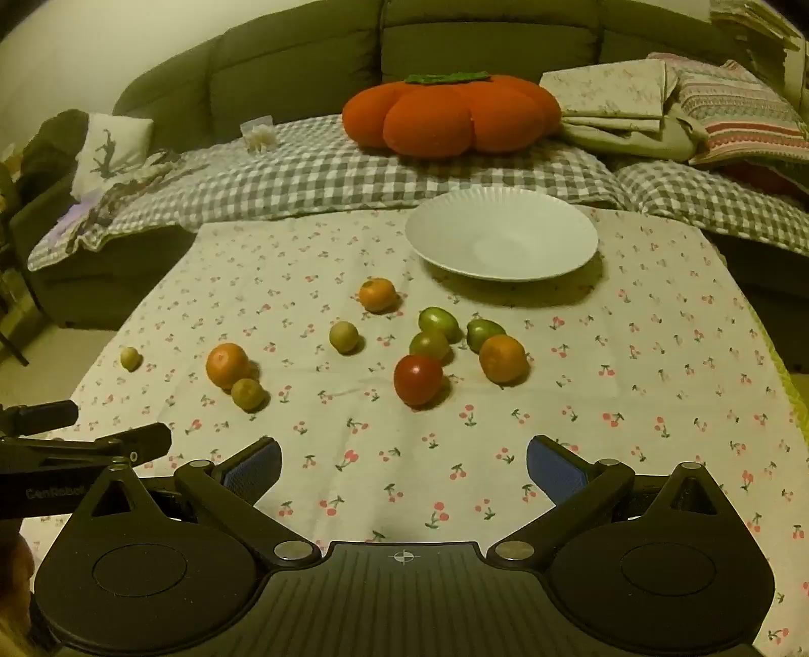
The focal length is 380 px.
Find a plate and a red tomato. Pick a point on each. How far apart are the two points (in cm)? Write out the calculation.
Plate: at (493, 233), depth ≈ 43.9 cm
Red tomato: at (417, 375), depth ≈ 27.5 cm
Gap in the image plane ≈ 18.9 cm
Depth gap = 43.9 - 27.5 = 16.4 cm
Straight-line distance = √(gap in the image plane² + depth gap²) = √(18.9² + 16.4²) = 25.0 cm
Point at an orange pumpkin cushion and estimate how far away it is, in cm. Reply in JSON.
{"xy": [431, 117], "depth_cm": 44.6}
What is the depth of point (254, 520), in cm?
6.5
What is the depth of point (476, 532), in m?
0.210
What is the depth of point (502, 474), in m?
0.236
